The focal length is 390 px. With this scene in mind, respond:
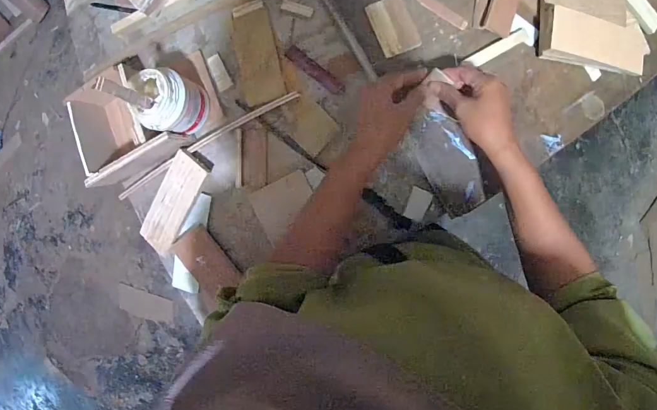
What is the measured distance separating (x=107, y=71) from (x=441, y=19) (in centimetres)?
55.1

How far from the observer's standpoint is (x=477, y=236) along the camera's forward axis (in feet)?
4.759

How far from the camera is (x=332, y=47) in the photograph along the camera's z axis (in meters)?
0.526

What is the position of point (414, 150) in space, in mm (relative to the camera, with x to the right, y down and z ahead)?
(119, -75, 523)

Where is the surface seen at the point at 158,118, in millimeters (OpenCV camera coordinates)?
(-208, -96, 428)

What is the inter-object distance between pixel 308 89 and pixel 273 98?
0.052 metres

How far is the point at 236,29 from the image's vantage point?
539mm

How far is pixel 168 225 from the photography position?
1.845ft

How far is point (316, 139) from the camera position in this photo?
1.801 feet

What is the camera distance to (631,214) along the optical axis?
1412mm

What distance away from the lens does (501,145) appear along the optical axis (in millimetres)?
376

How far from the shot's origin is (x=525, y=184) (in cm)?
36.8

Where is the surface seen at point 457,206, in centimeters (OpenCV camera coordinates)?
(18.0, 0.4, 52.5)

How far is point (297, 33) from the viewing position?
53.9cm
